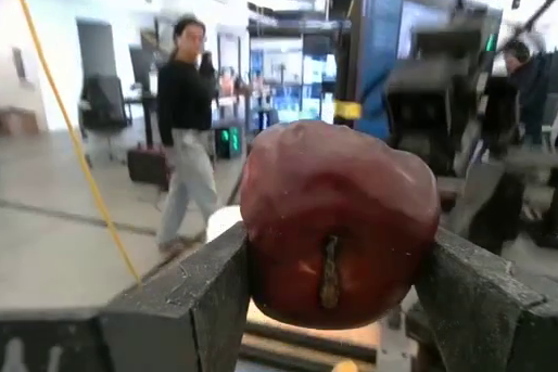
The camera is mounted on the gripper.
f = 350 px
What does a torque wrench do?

It tightens a bolt or nut to a set torque.

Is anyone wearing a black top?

Yes, a person in the background is wearing a black top.

Width across the dark red apple located at [337, 200], please. [m]

0.05

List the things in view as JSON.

["apple", "gripper jaws", "person walking", "office chair", "yellow cable", "screens"]

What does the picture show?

A gripper holds a dark red apple in a workshop-like room, with a person walking in the blurry background.

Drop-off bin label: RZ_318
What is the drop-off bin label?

RZ_318

